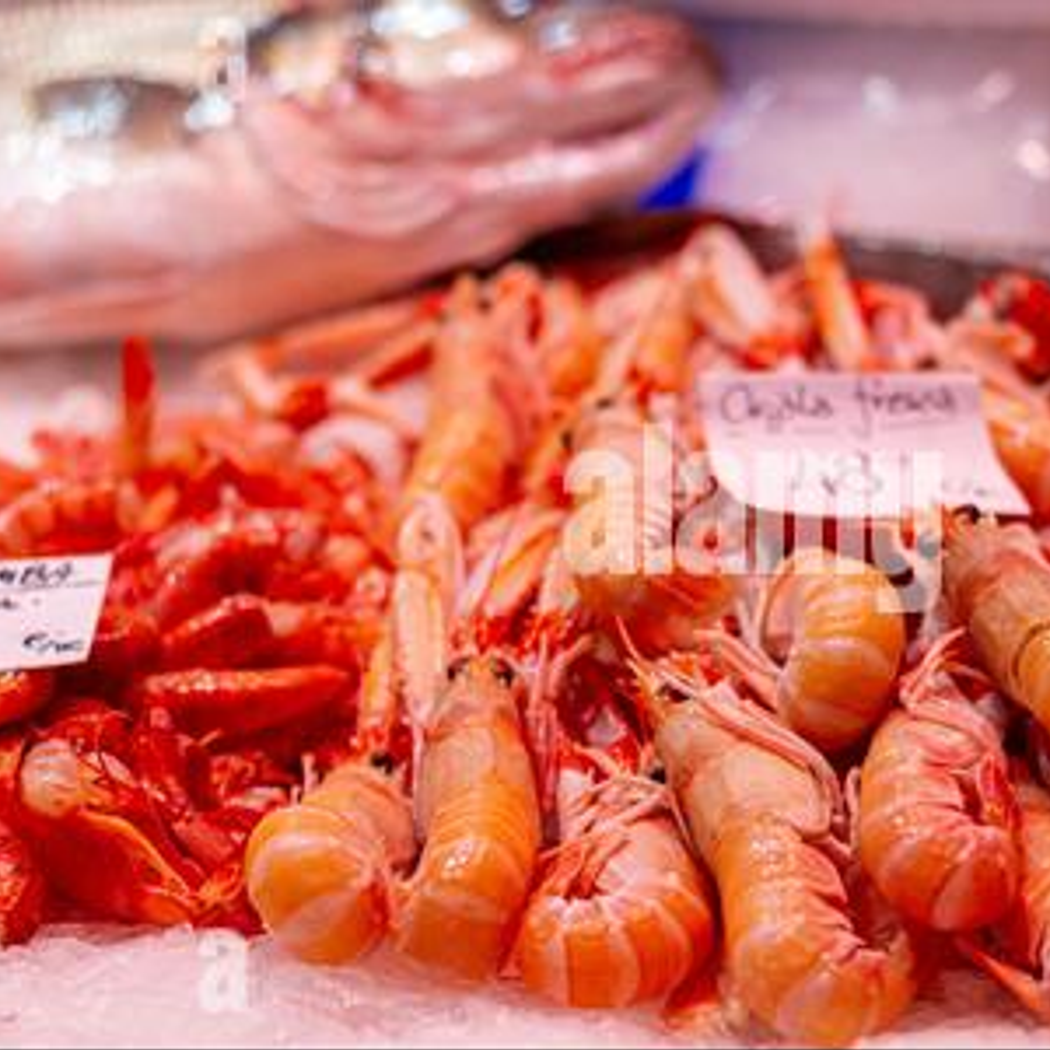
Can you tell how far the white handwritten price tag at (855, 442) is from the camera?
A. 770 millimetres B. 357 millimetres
A.

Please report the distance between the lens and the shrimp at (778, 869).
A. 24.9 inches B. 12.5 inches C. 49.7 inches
A.

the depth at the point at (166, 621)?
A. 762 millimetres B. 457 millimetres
A.

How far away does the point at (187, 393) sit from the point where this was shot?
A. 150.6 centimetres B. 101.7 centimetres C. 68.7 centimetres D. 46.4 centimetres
B.

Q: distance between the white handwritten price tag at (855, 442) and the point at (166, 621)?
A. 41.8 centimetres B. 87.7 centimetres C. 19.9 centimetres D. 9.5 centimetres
C.

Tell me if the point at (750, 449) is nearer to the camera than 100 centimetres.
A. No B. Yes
B.

